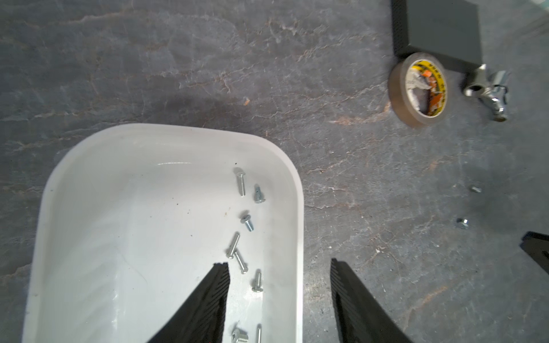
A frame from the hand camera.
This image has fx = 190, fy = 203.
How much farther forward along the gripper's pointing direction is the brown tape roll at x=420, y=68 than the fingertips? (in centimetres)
24.9cm forward.
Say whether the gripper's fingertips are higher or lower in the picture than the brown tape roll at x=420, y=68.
The gripper's fingertips are lower in the picture.
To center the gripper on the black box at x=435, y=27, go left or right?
It's right for the black box at x=435, y=27.
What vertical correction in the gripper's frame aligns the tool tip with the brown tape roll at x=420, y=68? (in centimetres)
Shift 8.2cm up.
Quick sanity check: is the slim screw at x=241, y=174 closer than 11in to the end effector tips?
Yes
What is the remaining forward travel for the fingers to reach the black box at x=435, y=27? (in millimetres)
Roughly 272mm ahead of the tips.
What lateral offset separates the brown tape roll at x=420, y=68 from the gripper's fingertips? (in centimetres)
It comes to 21.1cm to the right.
